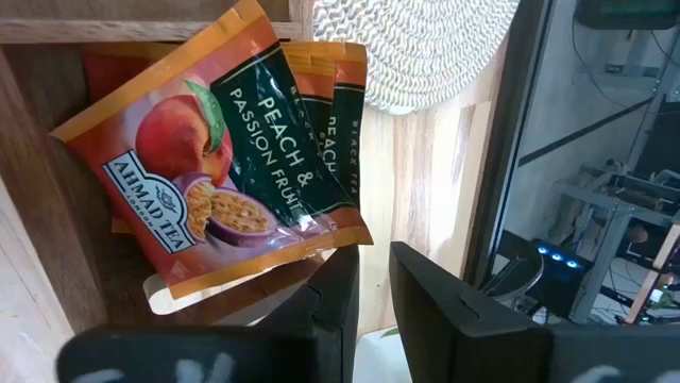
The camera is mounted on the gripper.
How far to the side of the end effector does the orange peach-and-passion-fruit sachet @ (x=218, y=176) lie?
My estimate is 46 millimeters left.
